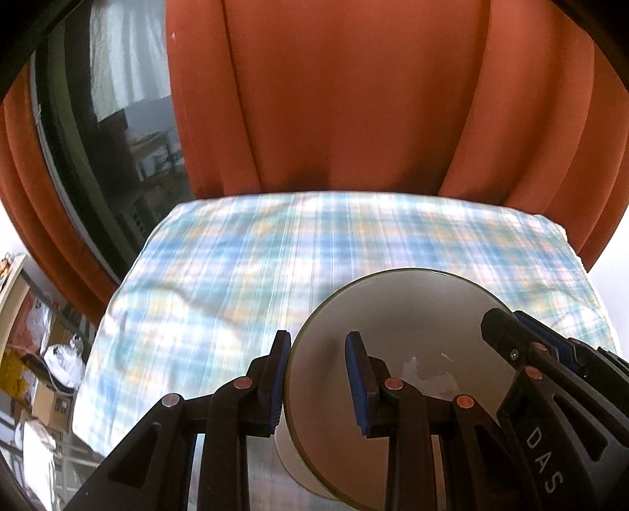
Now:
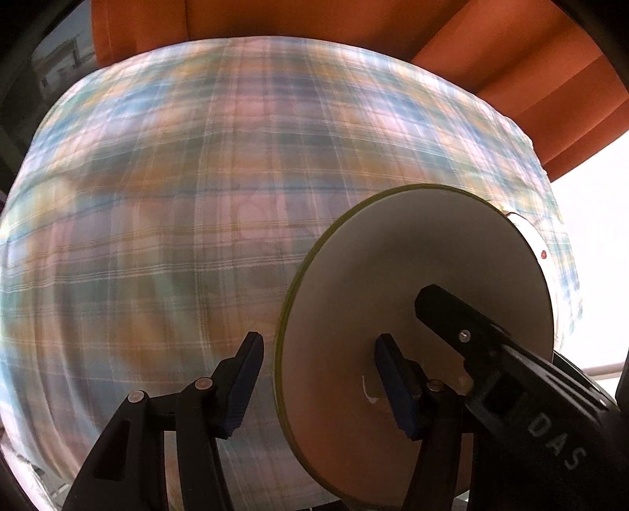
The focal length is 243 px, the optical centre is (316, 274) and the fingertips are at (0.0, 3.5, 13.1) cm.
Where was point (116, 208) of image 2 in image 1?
[216, 328]
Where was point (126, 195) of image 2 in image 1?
[223, 322]
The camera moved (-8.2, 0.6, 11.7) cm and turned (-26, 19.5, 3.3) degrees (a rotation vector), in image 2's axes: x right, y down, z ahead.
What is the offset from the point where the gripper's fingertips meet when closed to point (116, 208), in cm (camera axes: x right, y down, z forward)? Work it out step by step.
Match in image 1: (216, 328)
Lens distortion: too large to triangulate
Depth by eye ~ 13.6 cm
Right of the camera ~ -15.7 cm
Down from the camera ~ -5.1 cm
From the fingertips = (right, down, depth) - fingertips = (-15.7, -5.1, 13.6) - (0.0, 3.5, 13.1) = (-15.7, -8.6, 0.5) cm
Between the fingers? no
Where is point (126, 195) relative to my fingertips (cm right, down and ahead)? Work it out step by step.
Match in image 1: (223, 322)
Lens distortion: too large to triangulate
Depth by eye ~ 14.1 cm
Right of the camera ~ -15.2 cm
Down from the camera ~ -6.3 cm
From the fingertips = (right, down, depth) - fingertips = (-15.2, -6.3, 14.1) - (0.0, 3.5, 13.1) = (-15.2, -9.8, 1.0) cm
Between the fingers? no
